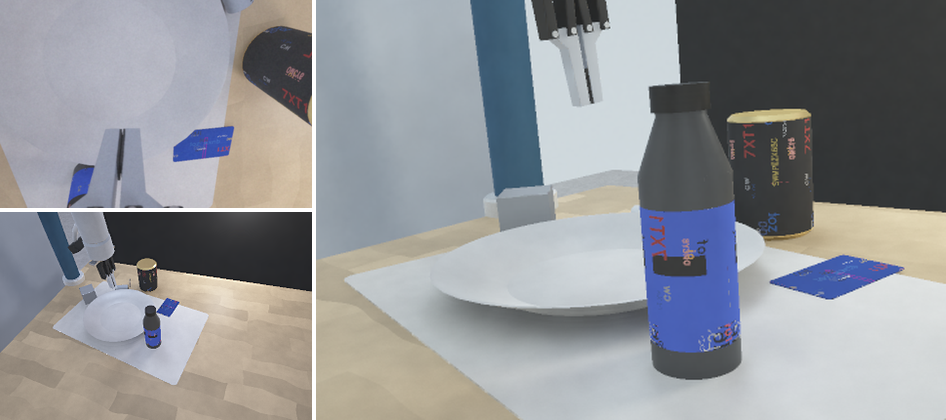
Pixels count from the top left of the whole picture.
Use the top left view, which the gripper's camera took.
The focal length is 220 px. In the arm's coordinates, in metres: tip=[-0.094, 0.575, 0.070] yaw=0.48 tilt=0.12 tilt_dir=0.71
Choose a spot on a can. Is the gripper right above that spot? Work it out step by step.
Can: pixel (302, 75)
Spot straight below the gripper: (116, 63)
Gap right in the picture ≈ 0.151 m
Gap up in the picture ≈ 0.009 m (measured parallel to the ground, though from here the point appears below the landing spot)
Picture right, in the arm's axes = (cos(yaw), sin(yaw)) = (cos(0.48), sin(0.48)) = (0.887, 0.462)
Picture up, in the arm's axes = (-sin(yaw), cos(yaw)) = (-0.462, 0.887)
Move = gap right * picture right + gap up * picture up = 0.151 * (0.887, 0.462) + 0.009 * (-0.462, 0.887) = (0.130, 0.078) m
Target = tip + move = (-0.094, 0.575) + (0.130, 0.078) = (0.036, 0.653) m
Distance to move = sqrt(0.130^2 + 0.078^2) = 0.152 m
Lined up (within 0.02 m)? 0.152 >= 0.02, so no
